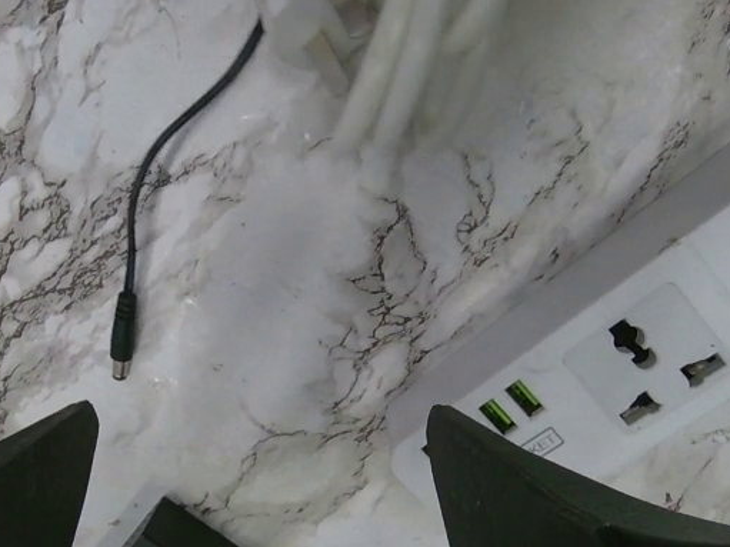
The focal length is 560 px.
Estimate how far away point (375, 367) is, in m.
0.199
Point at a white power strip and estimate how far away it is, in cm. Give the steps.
Position in the image: (543, 377)
Opposite edges: (548, 283), (664, 437)
Size in pixels = √((664 - 548)² + (437 - 283)²) = 193 px
Physical size ≈ 5.6 cm
Depth = focal length · physical size / size in pixels = 560 · 5.6 / 193 = 16.2 cm
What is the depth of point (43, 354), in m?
0.216
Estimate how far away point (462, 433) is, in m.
0.122
